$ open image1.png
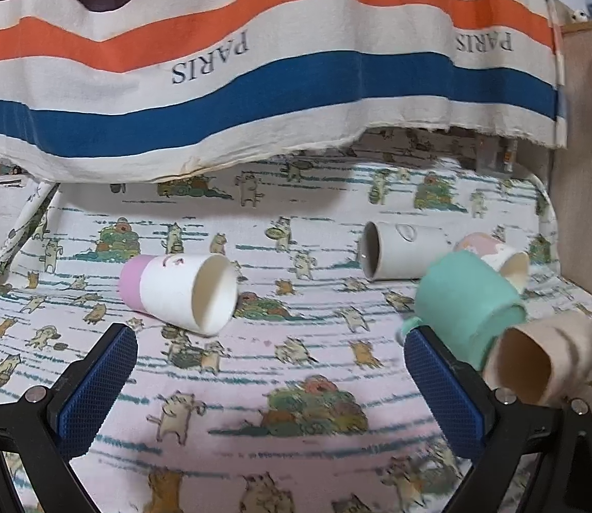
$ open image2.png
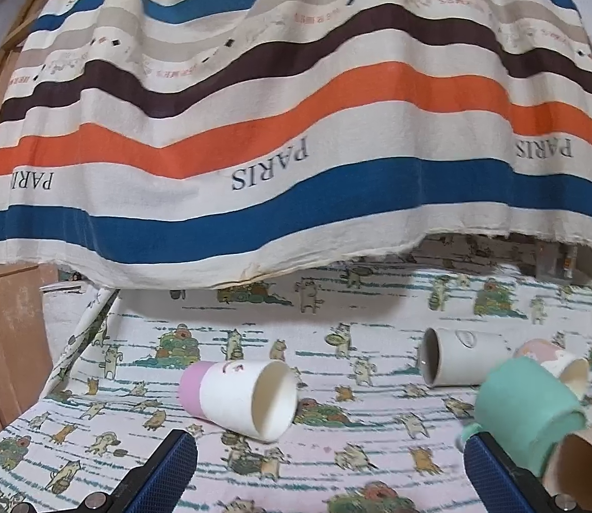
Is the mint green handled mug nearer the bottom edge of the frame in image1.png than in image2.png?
no
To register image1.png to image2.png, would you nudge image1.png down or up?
down
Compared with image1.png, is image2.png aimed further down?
no
